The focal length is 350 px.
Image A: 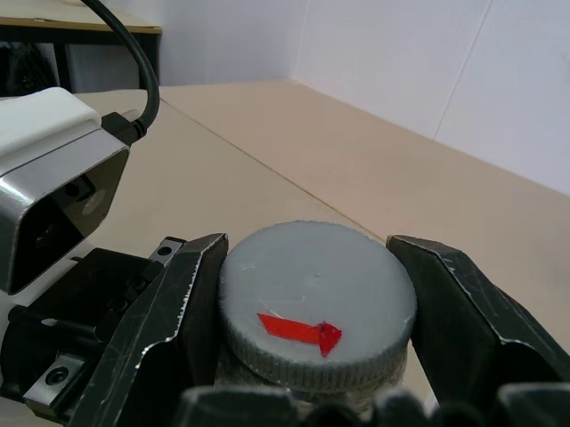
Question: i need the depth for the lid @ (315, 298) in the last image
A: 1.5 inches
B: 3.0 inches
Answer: B

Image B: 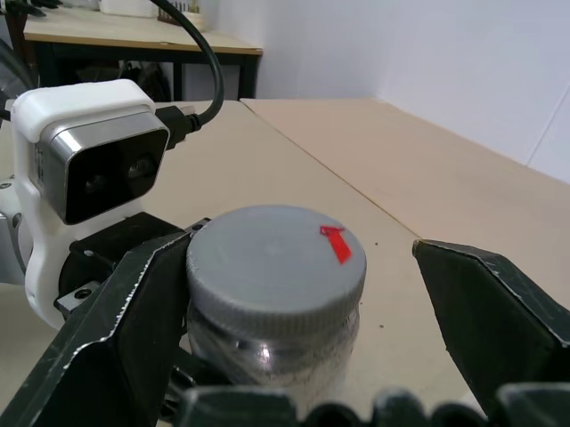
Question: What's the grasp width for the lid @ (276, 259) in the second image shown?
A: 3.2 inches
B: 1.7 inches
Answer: B

